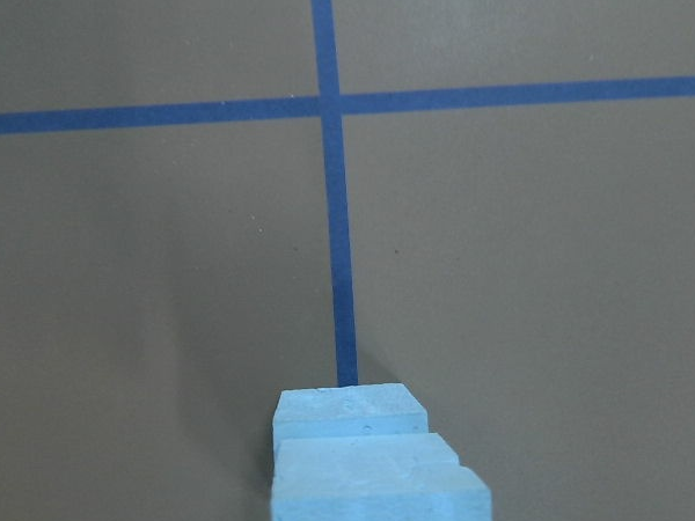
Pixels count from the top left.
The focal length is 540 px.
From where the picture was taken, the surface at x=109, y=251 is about 25.3 cm away.
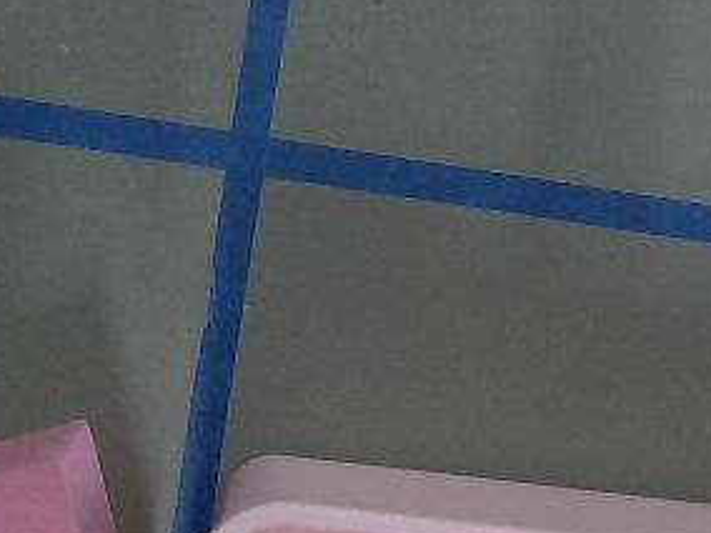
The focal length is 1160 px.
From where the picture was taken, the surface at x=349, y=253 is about 31.0 cm away.
